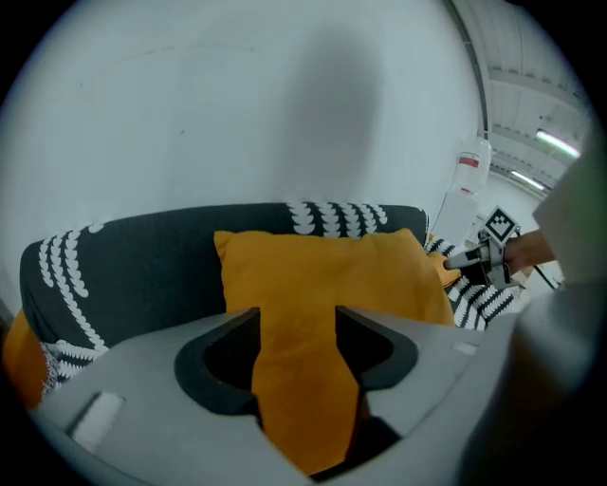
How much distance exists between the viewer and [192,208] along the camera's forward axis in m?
0.208

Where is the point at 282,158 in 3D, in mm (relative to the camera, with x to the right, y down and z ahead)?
(-37, -158, 247)

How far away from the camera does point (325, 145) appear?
0.271 metres

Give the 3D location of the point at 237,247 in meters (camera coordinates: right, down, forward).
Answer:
(-0.093, 0.008, 0.197)

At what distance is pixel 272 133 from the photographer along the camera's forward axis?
0.714ft

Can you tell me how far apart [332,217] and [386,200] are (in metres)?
0.283

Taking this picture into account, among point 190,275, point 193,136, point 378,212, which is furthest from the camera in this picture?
point 378,212

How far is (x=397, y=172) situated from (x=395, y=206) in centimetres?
12.1

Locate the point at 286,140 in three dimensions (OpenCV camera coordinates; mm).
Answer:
(-28, -189, 234)

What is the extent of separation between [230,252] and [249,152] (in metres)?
0.172

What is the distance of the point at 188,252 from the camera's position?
207 mm

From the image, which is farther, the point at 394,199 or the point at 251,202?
the point at 394,199

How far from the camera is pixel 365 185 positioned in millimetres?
373

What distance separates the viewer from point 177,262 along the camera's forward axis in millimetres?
200

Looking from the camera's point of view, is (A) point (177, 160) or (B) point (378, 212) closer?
(A) point (177, 160)

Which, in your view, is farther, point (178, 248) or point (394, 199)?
point (394, 199)

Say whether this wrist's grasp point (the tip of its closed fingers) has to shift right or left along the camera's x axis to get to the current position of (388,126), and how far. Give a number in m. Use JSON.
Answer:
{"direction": "right", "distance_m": 0.242}

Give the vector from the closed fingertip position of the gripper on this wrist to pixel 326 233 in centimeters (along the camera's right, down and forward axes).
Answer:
(4.4, -6.9, 18.4)

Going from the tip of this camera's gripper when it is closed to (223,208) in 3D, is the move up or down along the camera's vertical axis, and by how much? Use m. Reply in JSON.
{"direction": "up", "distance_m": 0.111}

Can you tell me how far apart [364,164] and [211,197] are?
1.215ft

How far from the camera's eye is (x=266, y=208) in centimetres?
25.9

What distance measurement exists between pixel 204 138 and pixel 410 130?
60.5 centimetres

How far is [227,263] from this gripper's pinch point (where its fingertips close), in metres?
0.148

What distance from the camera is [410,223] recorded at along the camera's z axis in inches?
19.28

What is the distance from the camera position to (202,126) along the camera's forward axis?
6.42 inches

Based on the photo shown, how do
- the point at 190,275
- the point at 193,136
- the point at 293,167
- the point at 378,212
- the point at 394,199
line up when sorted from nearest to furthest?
the point at 193,136
the point at 190,275
the point at 293,167
the point at 378,212
the point at 394,199

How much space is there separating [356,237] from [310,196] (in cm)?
14.3
